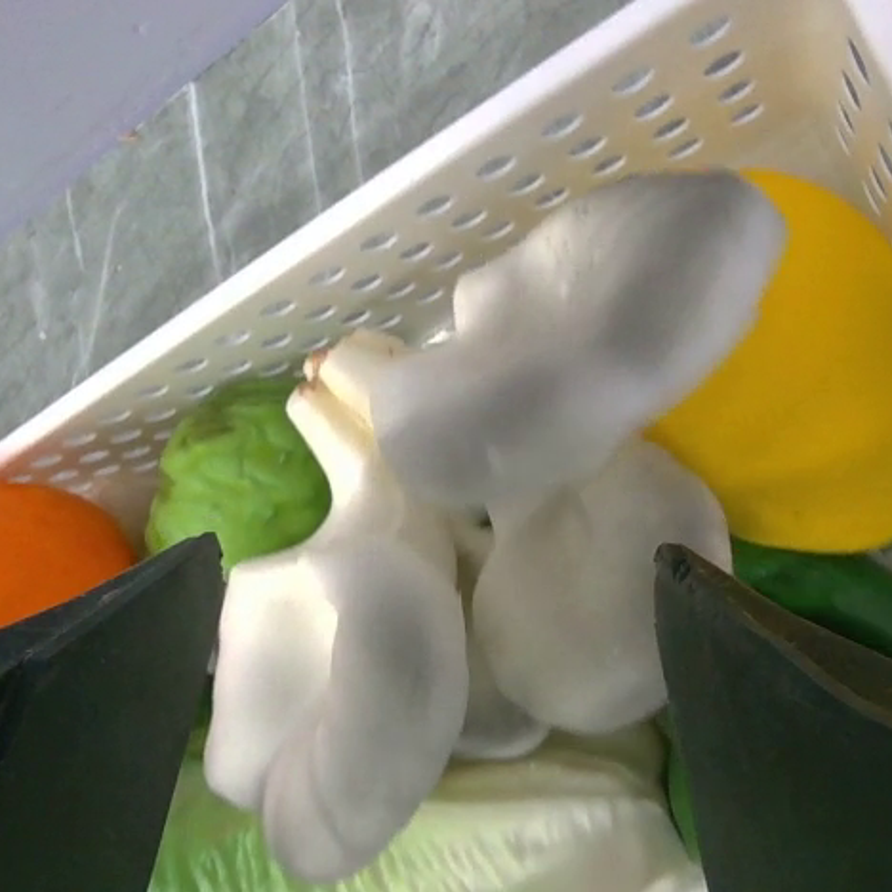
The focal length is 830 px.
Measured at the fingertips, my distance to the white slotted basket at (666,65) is 0.10 metres.
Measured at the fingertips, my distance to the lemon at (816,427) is 0.07 metres.
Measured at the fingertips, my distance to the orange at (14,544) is 0.11 metres.
